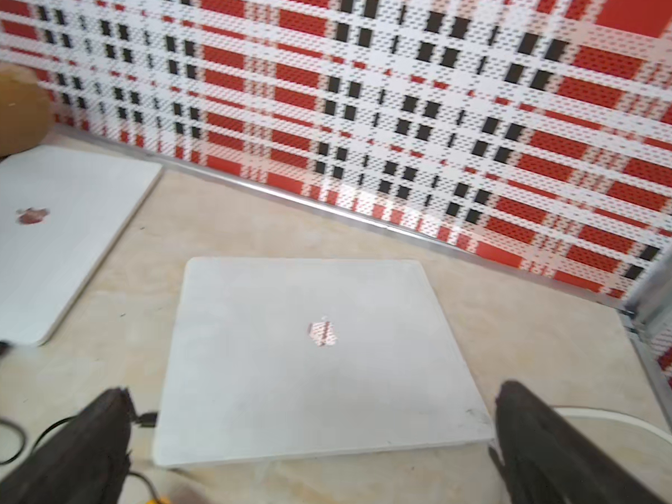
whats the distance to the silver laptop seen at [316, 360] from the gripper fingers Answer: My estimate: 30.5cm.
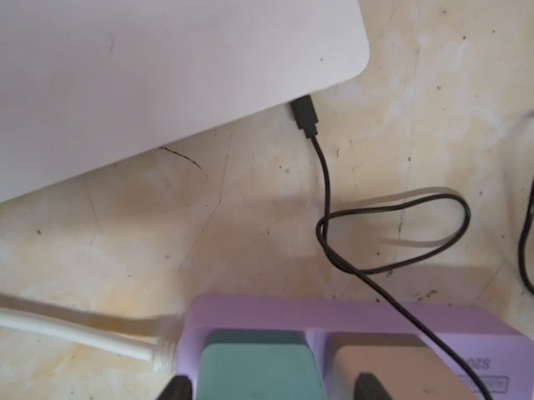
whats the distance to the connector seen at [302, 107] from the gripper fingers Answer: My estimate: 10.5cm.
